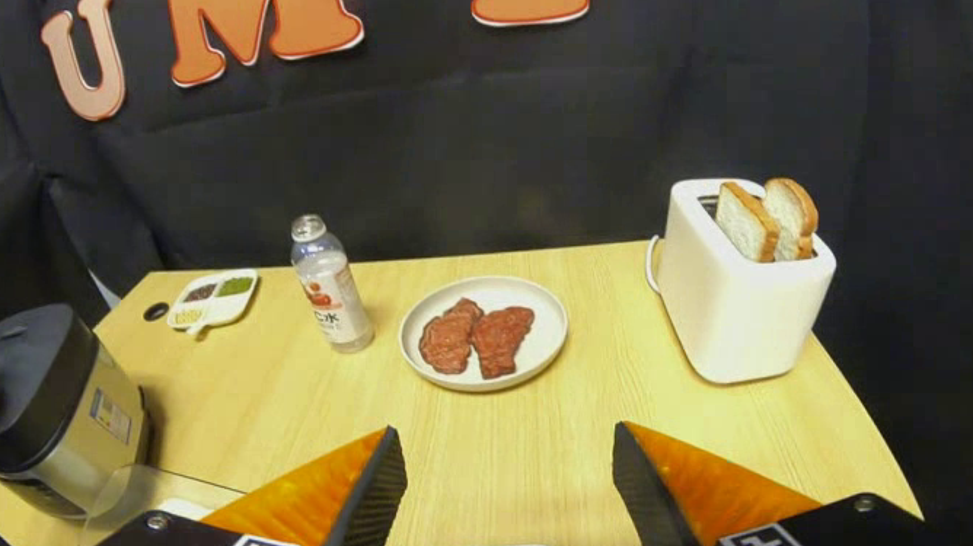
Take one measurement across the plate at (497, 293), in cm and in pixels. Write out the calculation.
Actual size ≈ 19.9 cm
Edge pixels: (399, 334), (565, 334)
Size in the image = 565 − 399 = 166 px
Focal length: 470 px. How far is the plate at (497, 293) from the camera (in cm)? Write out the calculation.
Distance from the camera = focal length × actual size / size in the image = 470 × 19.9 / 166 = 56.3 cm
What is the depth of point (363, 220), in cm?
77.5
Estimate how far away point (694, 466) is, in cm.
10.4
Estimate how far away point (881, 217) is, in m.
0.57
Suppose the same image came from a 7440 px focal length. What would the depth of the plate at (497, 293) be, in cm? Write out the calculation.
Distance from the camera = focal length × actual size / size in the image = 7440 × 19.9 / 166 = 891.9 cm
